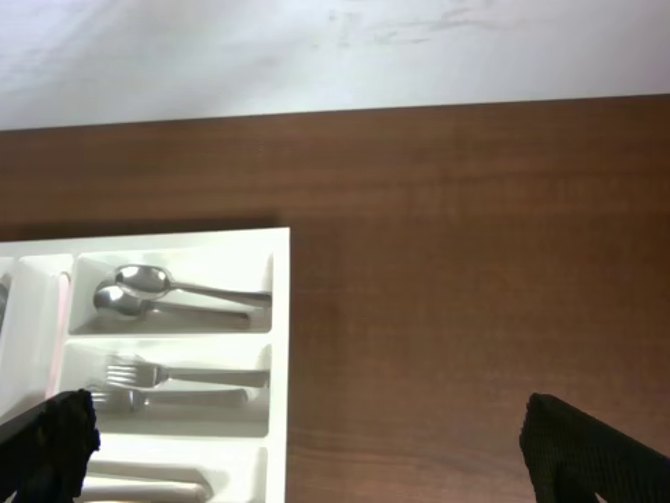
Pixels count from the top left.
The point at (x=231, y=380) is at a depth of 50 centimeters.
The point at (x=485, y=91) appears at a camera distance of 56 centimeters.
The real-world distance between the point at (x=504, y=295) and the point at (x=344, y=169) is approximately 24 centimeters.
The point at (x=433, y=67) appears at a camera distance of 52 centimeters.
